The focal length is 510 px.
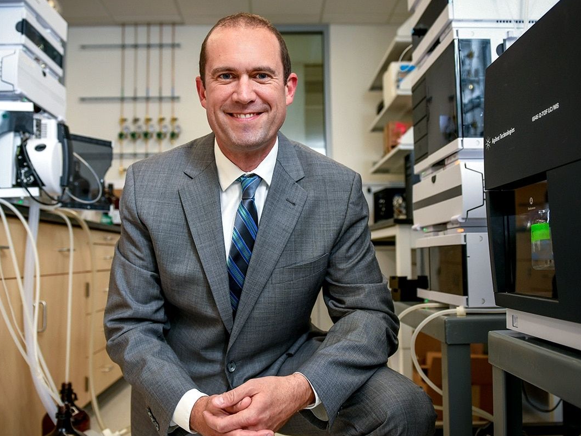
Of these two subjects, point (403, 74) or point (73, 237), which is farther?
point (403, 74)

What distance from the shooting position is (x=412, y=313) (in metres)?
1.35

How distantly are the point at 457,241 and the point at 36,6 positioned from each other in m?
1.64

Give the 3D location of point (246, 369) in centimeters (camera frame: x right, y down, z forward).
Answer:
(-10, 33, 110)

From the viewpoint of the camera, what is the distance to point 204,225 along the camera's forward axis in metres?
1.08

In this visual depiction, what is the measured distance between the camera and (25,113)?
1.64 metres

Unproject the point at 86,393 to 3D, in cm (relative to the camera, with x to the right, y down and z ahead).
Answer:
(-83, 71, 199)

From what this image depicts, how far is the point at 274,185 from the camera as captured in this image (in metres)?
1.13

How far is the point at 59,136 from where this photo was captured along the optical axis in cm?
181

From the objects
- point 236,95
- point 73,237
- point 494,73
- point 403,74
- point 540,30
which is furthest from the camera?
point 403,74

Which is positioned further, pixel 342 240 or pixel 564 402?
pixel 564 402

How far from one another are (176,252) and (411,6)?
1.14 metres

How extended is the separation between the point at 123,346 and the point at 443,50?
3.49 feet

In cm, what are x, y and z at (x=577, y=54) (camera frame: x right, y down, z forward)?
(34, -20, 64)

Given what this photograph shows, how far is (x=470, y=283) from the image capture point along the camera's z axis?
3.87 feet

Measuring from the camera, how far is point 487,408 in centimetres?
201

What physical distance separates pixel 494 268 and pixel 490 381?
52.5 inches

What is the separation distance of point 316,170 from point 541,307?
59 centimetres

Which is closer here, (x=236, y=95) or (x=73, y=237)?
(x=236, y=95)

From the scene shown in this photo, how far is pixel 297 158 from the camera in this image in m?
1.20

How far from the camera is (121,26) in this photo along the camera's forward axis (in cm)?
426

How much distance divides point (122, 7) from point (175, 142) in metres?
1.14

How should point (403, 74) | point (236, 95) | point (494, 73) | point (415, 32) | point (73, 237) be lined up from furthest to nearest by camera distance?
point (403, 74) → point (73, 237) → point (415, 32) → point (236, 95) → point (494, 73)
